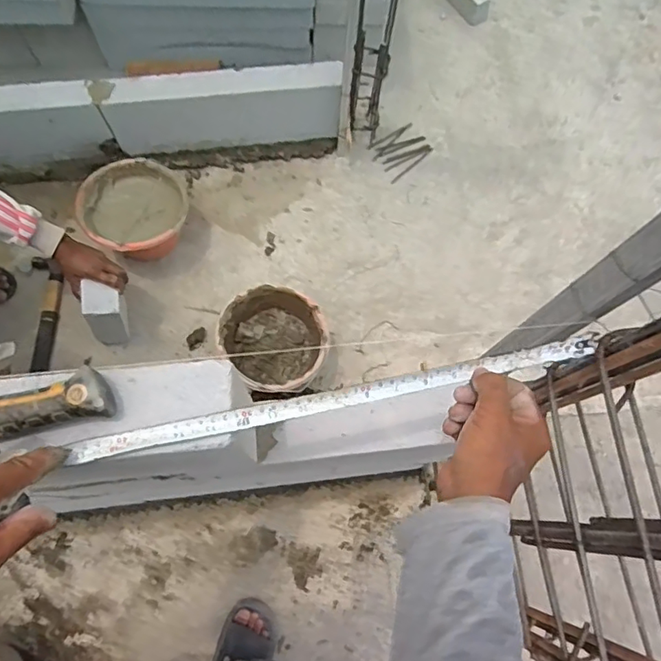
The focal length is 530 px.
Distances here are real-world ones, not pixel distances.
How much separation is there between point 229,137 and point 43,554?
44.92 inches

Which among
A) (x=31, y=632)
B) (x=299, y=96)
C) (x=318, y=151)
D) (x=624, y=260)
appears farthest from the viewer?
(x=318, y=151)

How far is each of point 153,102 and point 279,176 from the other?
1.243ft

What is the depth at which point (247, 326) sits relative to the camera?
50.78 inches

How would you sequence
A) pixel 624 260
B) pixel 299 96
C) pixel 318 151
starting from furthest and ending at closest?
pixel 318 151 > pixel 299 96 > pixel 624 260

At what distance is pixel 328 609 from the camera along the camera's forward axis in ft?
3.798

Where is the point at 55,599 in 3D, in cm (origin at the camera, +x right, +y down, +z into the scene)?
(-61.0, 59.6, 117.1)

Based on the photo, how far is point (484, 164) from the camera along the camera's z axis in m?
1.529

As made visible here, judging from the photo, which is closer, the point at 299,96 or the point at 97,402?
the point at 97,402

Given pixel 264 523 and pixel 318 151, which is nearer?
pixel 264 523

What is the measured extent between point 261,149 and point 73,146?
1.612ft

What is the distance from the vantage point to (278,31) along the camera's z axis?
1519 millimetres

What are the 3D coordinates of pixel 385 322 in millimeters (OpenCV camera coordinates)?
(141, -20, 1368)

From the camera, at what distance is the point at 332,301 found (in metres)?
1.386

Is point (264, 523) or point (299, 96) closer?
point (264, 523)

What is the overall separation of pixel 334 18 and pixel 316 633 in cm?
155.7

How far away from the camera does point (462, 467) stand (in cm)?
39.1

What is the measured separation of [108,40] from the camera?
4.854ft

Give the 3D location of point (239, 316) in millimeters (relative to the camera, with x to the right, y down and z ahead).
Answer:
(-219, -34, 1273)

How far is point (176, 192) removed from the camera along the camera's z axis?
4.184 feet

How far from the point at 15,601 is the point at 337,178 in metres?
1.320

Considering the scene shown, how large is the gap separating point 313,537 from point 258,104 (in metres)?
1.084

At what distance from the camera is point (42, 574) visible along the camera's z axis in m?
1.203
